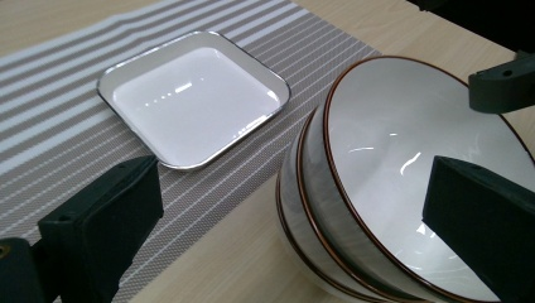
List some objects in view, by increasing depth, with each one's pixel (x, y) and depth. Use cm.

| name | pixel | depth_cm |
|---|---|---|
| white bowl | [299, 232] | 13.9 |
| white bowl | [369, 152] | 17.6 |
| gray striped placemat | [57, 135] | 24.9 |
| white square tray | [191, 97] | 28.8 |

